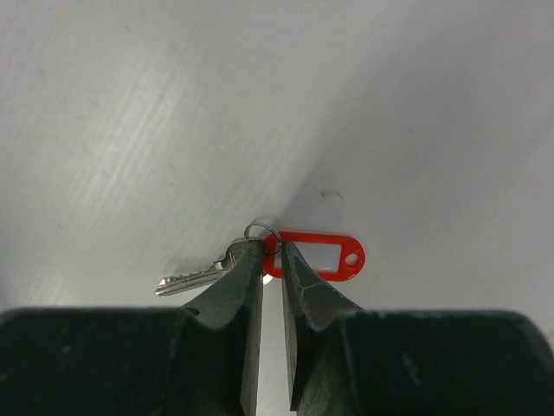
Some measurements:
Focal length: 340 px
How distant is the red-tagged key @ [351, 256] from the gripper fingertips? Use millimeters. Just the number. 37
